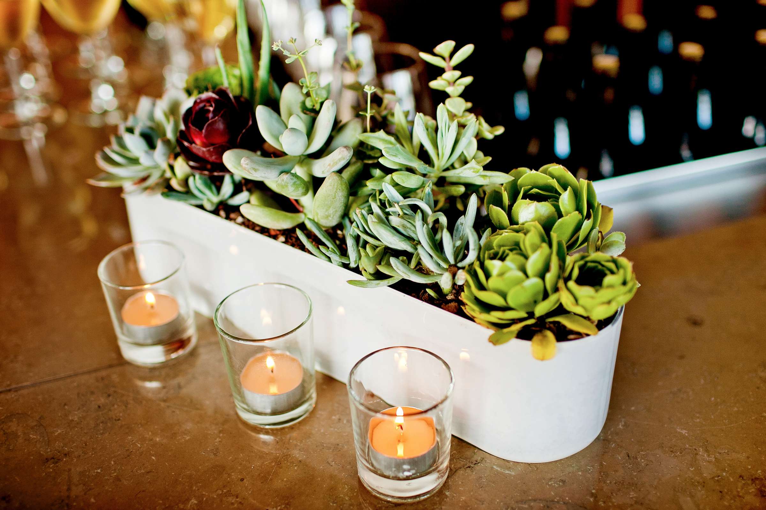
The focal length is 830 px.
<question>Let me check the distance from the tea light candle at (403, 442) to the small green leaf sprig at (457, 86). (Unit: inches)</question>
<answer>The distance is about 8.2 in.</answer>
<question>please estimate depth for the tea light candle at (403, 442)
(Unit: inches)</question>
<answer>The depth is 17.7 in.</answer>
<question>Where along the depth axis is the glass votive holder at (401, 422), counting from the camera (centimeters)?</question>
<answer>Roughly 44.3 cm.</answer>
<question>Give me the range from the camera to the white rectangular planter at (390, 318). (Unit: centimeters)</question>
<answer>Approximately 48.3 cm.</answer>
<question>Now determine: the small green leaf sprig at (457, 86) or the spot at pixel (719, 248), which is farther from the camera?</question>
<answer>The spot at pixel (719, 248) is further away.</answer>
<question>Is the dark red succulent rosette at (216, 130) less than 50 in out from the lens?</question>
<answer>yes</answer>
